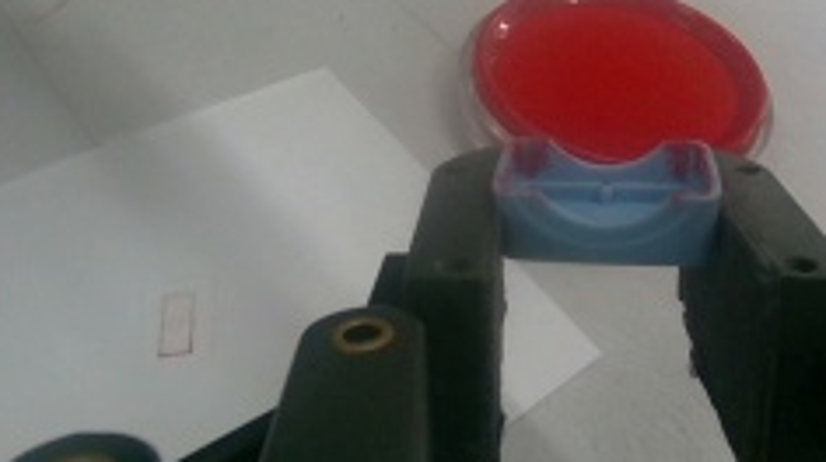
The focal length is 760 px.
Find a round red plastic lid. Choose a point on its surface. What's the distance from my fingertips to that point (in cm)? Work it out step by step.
Where the fingertips would meet: pixel (587, 215), depth ≈ 11.2 cm
Round red plastic lid: pixel (614, 75), depth ≈ 19.3 cm
Forward = object depth - fingertip depth = 19.3 - 11.2 = 8.1 cm
Right of the fingertips ≈ 1.3 cm
Down from the fingertips ≈ -3.1 cm
Distance = √(forward² + right² + down²) = √(8.1² + 1.3² + (-3.1)²) = 8.8 cm
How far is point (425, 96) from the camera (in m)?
0.198
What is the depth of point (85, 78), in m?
0.186
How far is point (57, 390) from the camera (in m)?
0.132
